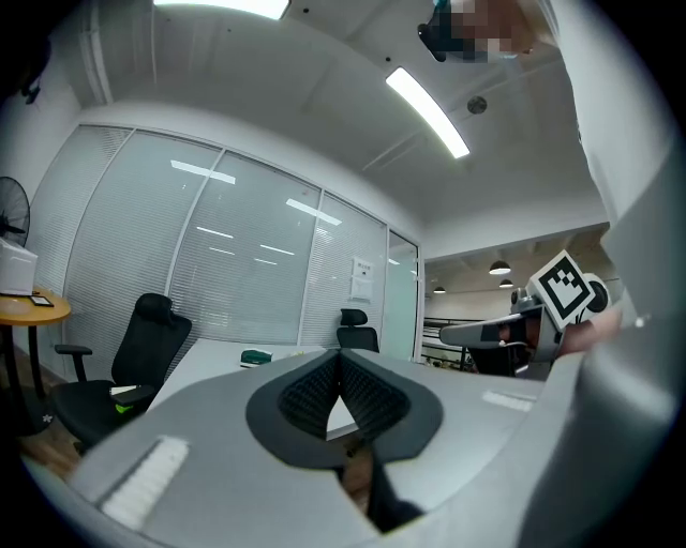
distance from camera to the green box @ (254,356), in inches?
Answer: Roughly 28.3in.
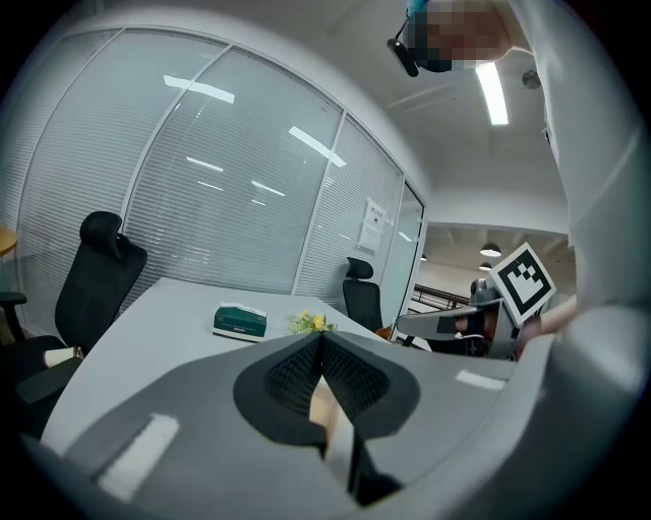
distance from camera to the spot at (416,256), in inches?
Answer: Roughly 92.5in.
